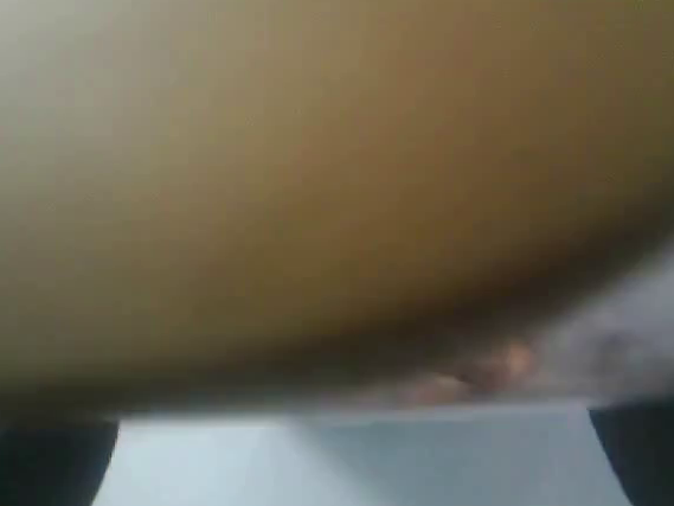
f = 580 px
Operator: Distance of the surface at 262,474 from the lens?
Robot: Depth: 178mm.
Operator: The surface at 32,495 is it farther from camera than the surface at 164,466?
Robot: No
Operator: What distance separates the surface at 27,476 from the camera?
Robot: Roughly 75mm.
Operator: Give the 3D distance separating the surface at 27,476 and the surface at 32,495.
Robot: Straight line: 3mm.
